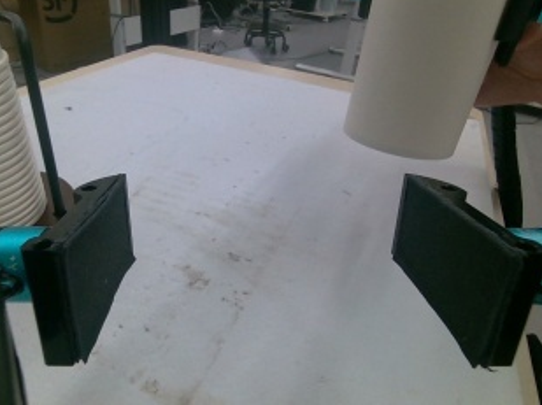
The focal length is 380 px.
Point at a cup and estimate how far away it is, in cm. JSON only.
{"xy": [414, 63], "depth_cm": 16.2}
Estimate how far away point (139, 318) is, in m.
0.21
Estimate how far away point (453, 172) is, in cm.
36.4
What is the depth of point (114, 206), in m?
0.10
